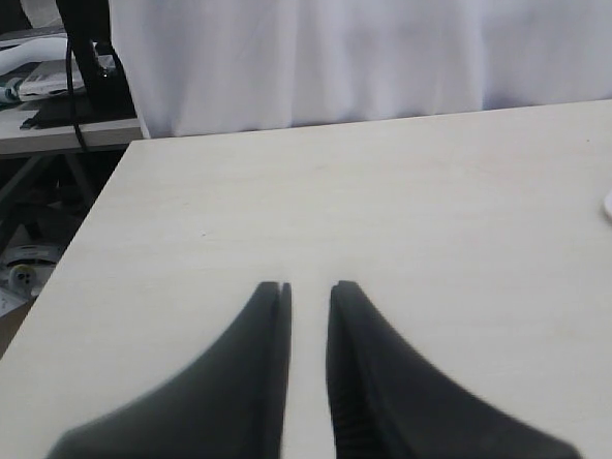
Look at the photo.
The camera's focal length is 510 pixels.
In this picture, how far from the camera is the spot at (580,268), in inches? Number only.
Answer: 15.9
farther from camera: the spot at (234,373) or the spot at (375,197)?
Answer: spot at (375,197)
What's the camera's distance to the spot at (431,379), in inches? Number only.
Answer: 3.0
60 inches — is the spot at (73,135) closer than that to the camera? Answer yes or no.
Answer: yes
Depth-wise, the spot at (272,234) or the spot at (122,337): which comes first?
Answer: spot at (122,337)
How far is it from the spot at (73,135) over to the spot at (431,379), in inches? Number only.
Answer: 30.3
